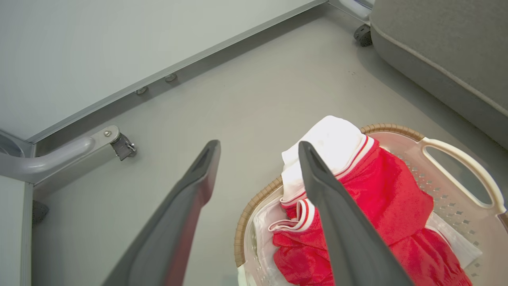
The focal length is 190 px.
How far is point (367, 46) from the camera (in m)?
0.570
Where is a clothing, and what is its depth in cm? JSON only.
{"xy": [388, 198], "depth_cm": 25.4}
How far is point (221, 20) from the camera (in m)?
0.505
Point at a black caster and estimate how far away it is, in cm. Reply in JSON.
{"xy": [123, 145], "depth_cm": 47.6}
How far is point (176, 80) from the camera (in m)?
0.622
